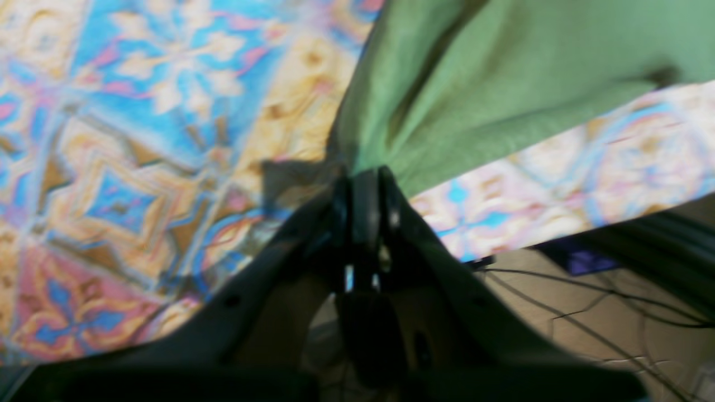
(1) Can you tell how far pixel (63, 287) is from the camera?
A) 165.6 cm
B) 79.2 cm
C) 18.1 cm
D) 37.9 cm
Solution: C)
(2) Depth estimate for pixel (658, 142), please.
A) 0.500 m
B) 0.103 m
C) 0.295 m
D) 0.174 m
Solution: D)
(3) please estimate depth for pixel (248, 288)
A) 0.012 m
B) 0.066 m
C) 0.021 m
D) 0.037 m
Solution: B)
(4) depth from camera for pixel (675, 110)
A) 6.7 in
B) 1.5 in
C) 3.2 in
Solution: A)
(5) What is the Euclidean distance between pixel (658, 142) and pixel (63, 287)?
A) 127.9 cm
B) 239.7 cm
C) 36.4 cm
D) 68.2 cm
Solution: C)
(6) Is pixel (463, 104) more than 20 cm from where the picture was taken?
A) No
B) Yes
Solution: A)
